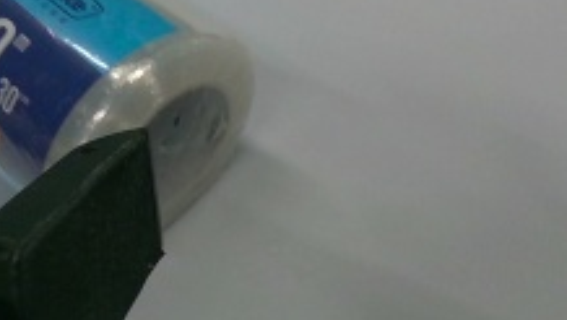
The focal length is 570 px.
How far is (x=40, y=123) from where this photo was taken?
0.376 ft

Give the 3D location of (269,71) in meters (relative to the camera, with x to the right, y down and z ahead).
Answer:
(-0.004, -0.029, 0.185)

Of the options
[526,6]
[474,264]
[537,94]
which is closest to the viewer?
[474,264]

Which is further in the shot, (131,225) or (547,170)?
(547,170)

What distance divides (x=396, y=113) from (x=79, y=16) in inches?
3.81

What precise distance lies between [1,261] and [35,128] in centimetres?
5.9

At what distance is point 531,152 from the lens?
0.546 ft

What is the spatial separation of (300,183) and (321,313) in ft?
0.122

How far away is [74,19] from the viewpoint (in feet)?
0.387

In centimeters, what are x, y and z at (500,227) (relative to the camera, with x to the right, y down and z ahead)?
(6.1, 1.9, 15.3)

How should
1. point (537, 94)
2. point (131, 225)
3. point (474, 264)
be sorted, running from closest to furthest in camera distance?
point (131, 225) < point (474, 264) < point (537, 94)

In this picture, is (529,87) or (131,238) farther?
(529,87)

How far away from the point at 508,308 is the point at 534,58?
3.60 inches

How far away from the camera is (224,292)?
14.6 centimetres

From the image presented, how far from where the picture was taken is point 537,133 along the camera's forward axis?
17.0 cm

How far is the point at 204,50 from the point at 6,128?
1.64 inches

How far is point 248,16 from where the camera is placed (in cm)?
19.9

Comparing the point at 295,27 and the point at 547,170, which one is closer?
the point at 547,170

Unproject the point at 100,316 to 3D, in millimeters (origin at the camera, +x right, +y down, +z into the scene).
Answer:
(-24, 20, 79)

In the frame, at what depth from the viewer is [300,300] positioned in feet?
0.474

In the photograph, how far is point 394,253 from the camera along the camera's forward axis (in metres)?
0.150

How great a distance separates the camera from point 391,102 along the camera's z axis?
17.7 cm
